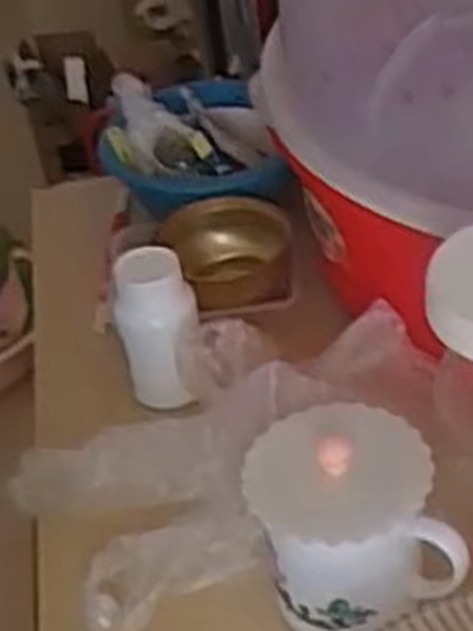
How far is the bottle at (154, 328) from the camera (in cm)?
73.6
